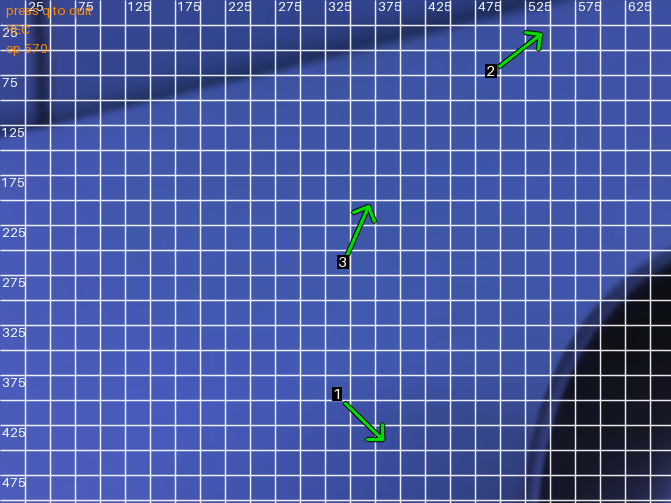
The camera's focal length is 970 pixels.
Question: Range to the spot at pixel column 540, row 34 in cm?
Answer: approximately 42.5cm

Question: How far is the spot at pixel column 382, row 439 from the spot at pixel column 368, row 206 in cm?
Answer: approximately 9.0cm

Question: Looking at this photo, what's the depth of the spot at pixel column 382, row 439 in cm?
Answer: approximately 29.9cm

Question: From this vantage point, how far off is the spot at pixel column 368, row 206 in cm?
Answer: approximately 35.2cm

